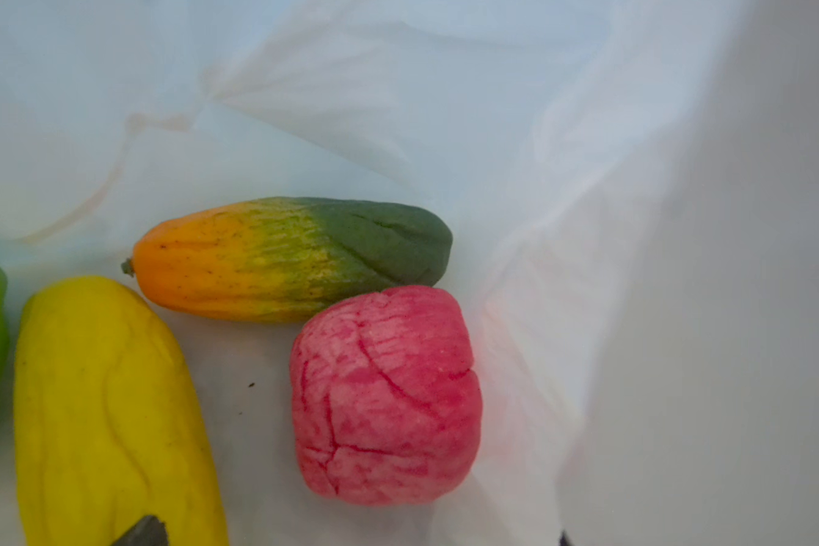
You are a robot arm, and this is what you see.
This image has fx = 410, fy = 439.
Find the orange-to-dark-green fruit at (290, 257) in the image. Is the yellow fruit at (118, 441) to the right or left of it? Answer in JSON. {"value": "left"}
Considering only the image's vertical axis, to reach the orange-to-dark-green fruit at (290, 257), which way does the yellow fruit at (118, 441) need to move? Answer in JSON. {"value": "up"}
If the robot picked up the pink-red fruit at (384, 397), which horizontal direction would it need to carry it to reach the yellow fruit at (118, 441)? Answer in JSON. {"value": "left"}
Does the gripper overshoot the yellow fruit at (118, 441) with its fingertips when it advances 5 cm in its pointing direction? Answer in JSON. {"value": true}
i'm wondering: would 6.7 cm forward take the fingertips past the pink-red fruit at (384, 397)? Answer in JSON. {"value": true}
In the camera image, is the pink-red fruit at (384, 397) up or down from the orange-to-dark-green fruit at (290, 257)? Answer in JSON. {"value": "down"}
